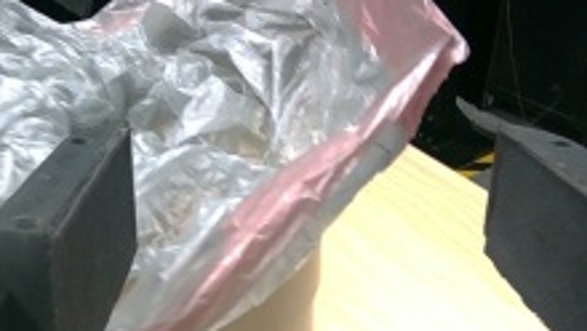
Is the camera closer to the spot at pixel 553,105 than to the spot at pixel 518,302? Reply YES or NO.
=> NO.
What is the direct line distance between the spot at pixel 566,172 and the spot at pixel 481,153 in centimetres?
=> 182.1
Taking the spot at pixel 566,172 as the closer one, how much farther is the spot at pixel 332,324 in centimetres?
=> 45.4
